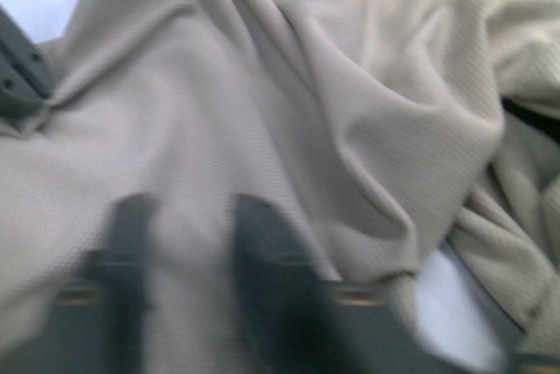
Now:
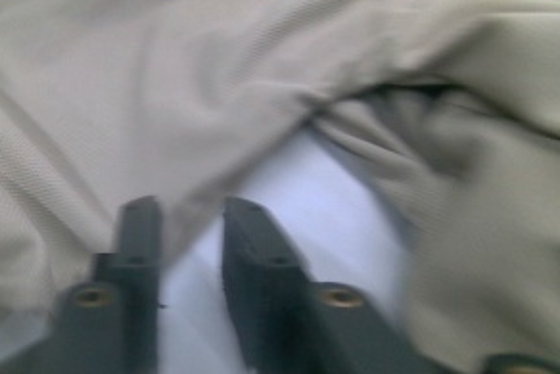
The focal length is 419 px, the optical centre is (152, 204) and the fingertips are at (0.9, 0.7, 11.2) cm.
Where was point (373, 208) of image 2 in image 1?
[462, 290]
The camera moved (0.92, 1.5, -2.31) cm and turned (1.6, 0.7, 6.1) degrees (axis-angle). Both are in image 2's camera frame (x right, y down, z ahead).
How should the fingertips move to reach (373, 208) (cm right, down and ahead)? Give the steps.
Same point in image 1: (462, 290)
Lens distortion: small
With the camera's turn undone = (462, 290) rotated by (-1.6, -0.7, -6.1) degrees = (464, 268)
Disparity in x = 464 - 373 = 91 px
Pixels from centre = 464 - 152 = 312 px
Depth = (focal length * move right - pixels from centre * move ahead) / disparity = (419 * 0.92 - 312 * (-2.31)) / 91 = (385.48 - (-720.72)) / 91 = 1106.2 / 91 = 12.2 cm
Right of the camera = (x - centre x) * depth / focal length = (373 - 152) * 12.2 / 419 = 6.4 cm
Down from the camera = (y - centre y) * depth / focal length = (208 - 204) * 12.2 / 419 = 0.1 cm
From the fingertips = (right, down, depth) - fingertips = (6.4, 0.1, 12.2) - (0.9, 0.7, 11.2) = (5.5, -0.6, 1.0) cm
Between the fingers? no
